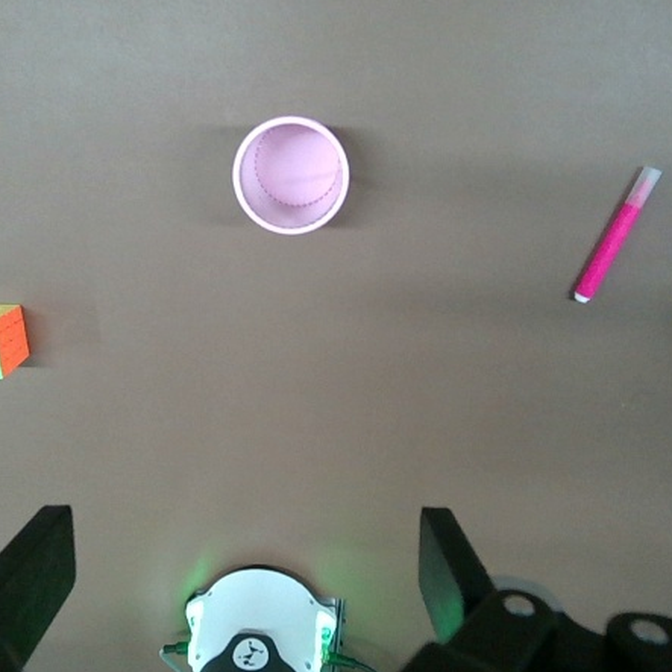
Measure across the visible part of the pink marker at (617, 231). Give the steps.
Physical span ≈ 13.1 cm
Edge pixels: (579, 300), (652, 169)
Span in pixels = √((652 - 579)² + (300 - 169)²) = 150 px
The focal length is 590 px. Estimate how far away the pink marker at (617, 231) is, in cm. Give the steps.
Depth = focal length · physical span / span in pixels = 590 · 13.1 / 150 = 51.5 cm
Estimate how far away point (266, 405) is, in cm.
63.8
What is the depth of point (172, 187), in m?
0.56
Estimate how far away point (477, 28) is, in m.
0.49
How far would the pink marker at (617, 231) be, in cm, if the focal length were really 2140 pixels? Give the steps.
Depth = focal length · physical span / span in pixels = 2140 · 13.1 / 150 = 186.9 cm
